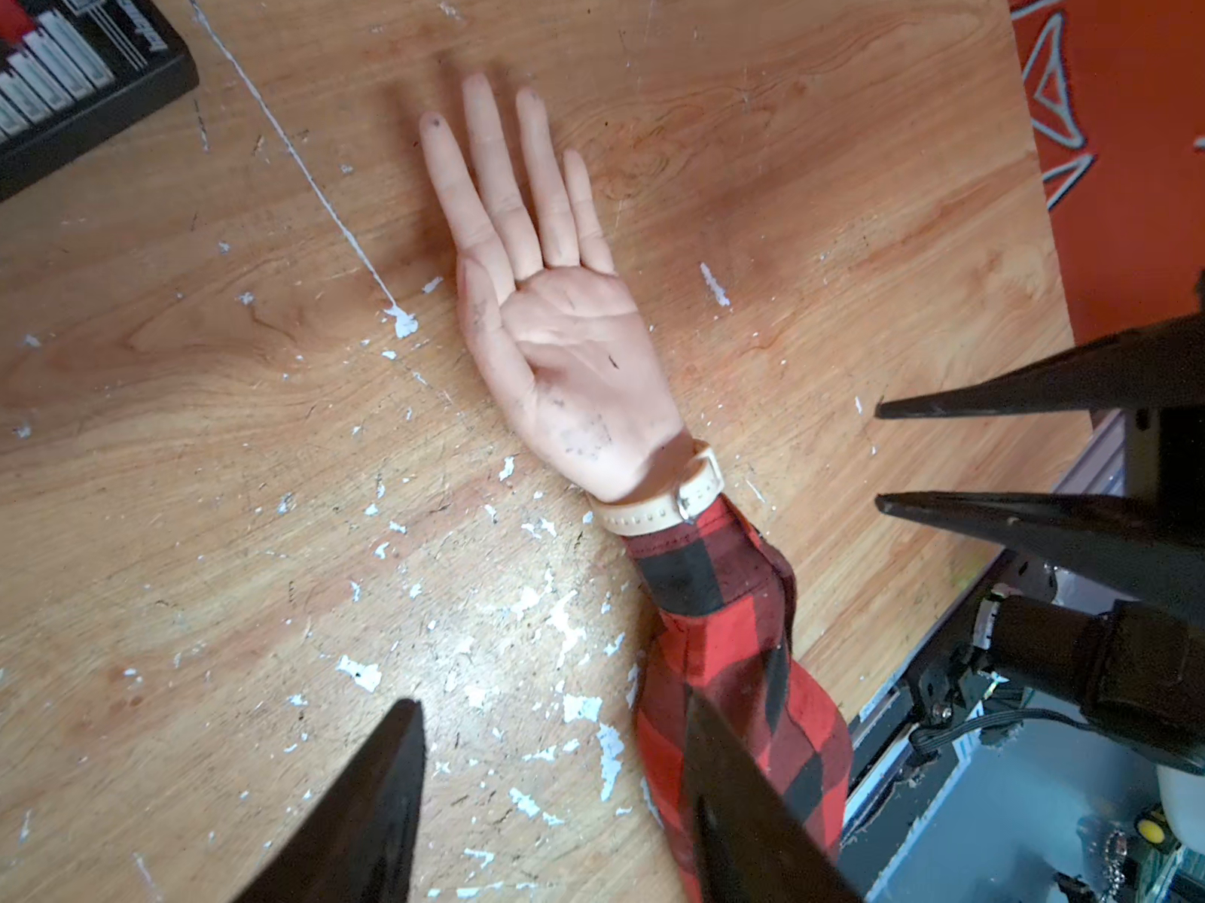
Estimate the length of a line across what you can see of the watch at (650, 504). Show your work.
True span: about 5.8 cm
Endpoints: (607, 529), (720, 467)
Span in the image = sqrt((720 - 607)^2 + (529 - 467)^2) = 129 px
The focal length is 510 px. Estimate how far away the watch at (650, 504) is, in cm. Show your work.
Depth = focal length * true span / span in the image = 510 * 5.8 / 129 = 22.9 cm
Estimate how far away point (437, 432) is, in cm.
22.5
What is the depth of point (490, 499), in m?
0.236
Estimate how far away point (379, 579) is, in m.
0.216
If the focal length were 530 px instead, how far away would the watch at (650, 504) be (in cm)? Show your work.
Depth = focal length * true span / span in the image = 530 * 5.8 / 129 = 23.8 cm
